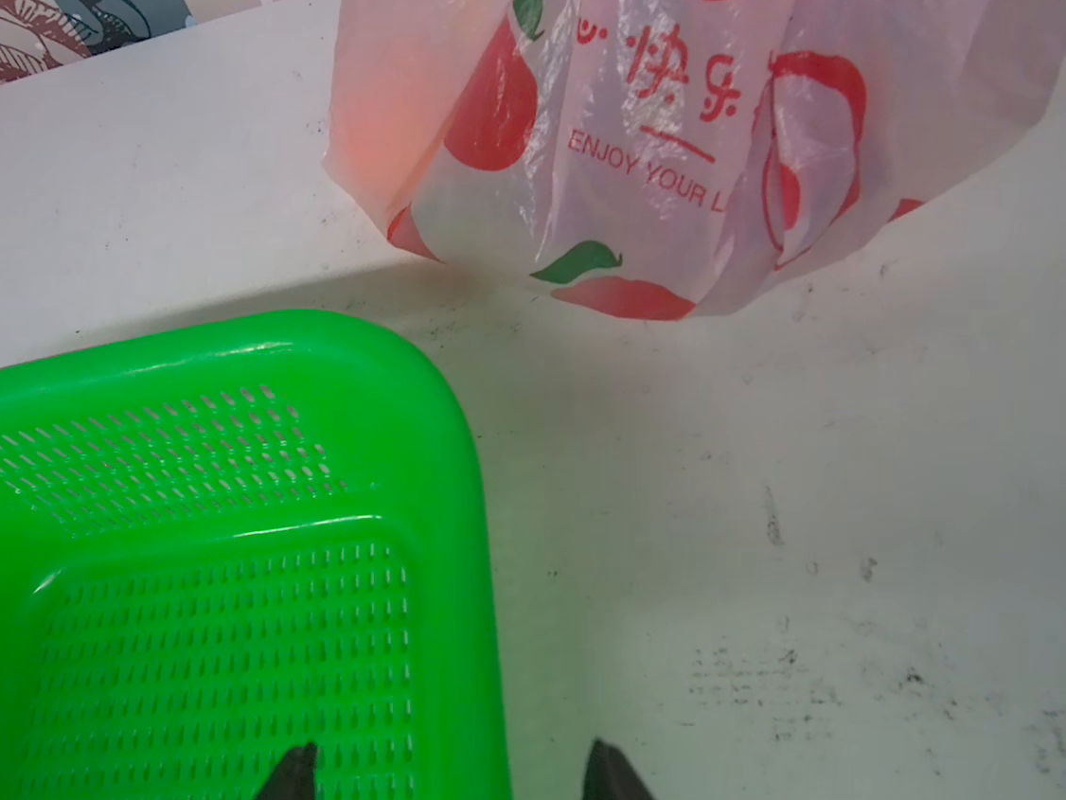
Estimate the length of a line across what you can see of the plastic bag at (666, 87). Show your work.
True size ≈ 25.2 cm
Edges: (332, 87), (1053, 87)
Size in the image = 1053 - 332 = 721 px
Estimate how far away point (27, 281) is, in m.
0.388
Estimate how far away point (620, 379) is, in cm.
27.3
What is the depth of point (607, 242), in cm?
22.5
